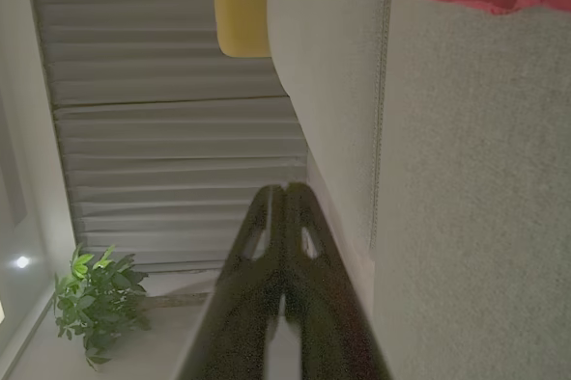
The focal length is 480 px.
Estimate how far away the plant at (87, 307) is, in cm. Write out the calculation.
Physical span ≈ 60.2 cm
Endpoints: (57, 309), (140, 305)
Span in the image = √((140 − 57)² + (309 − 305)²) = 83 px
Distance from the camera = focal length × physical span / span in the image = 480 × 60.2 / 83 = 348.1 cm
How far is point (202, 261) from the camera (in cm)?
432.4
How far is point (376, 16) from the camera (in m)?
0.566
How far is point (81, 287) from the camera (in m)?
3.603
